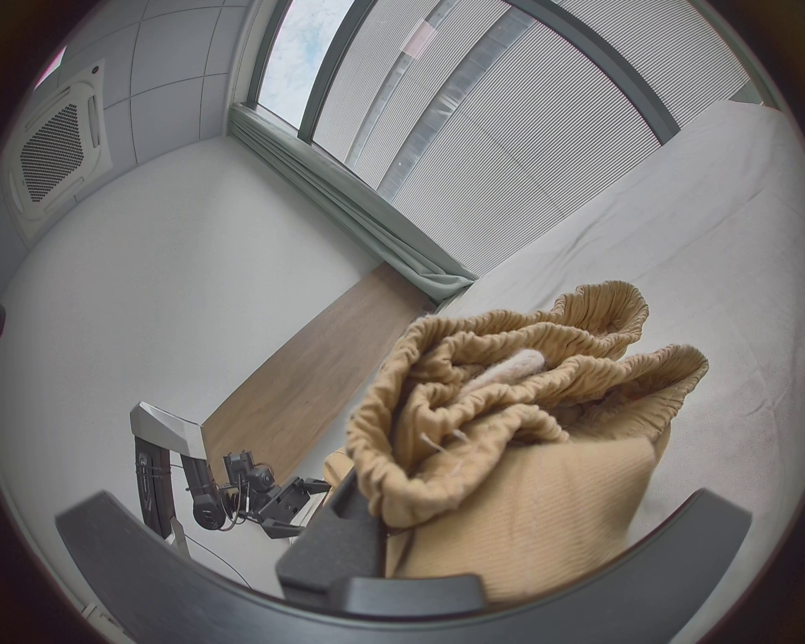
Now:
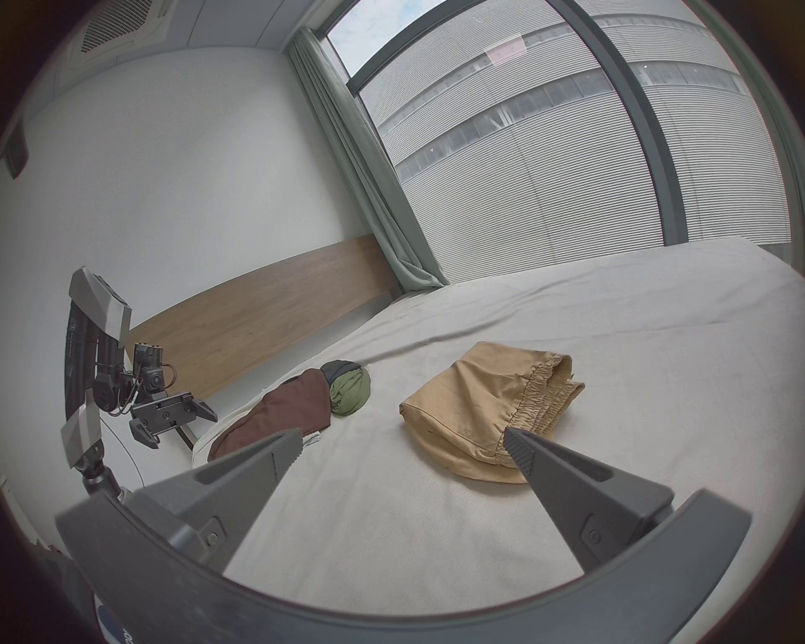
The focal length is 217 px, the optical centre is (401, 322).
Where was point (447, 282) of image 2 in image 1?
[475, 276]
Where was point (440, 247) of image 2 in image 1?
[454, 245]
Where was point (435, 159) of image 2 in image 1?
[406, 170]
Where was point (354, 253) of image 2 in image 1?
[376, 287]
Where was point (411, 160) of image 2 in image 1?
[386, 181]
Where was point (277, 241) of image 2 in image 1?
[299, 305]
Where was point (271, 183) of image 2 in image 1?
[271, 254]
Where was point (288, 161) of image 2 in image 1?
[278, 228]
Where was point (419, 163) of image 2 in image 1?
[394, 180]
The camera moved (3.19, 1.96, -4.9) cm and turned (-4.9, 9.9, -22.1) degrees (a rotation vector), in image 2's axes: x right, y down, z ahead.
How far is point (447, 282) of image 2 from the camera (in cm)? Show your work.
Match in image 1: (475, 276)
Lens distortion: small
Without the rotation = (475, 276) rotated by (4.9, -9.9, 22.1) degrees = (452, 283)
Shift in x = 452 − 447 = 5 px, too small to triangulate
Depth ≈ 129.8 cm
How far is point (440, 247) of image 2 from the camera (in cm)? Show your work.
Match in image 1: (454, 245)
Lens distortion: small
Without the rotation = (454, 245) rotated by (4.9, -9.9, 22.1) degrees = (445, 246)
Shift in x = 445 − 440 = 5 px, too small to triangulate
Depth ≈ 127.0 cm
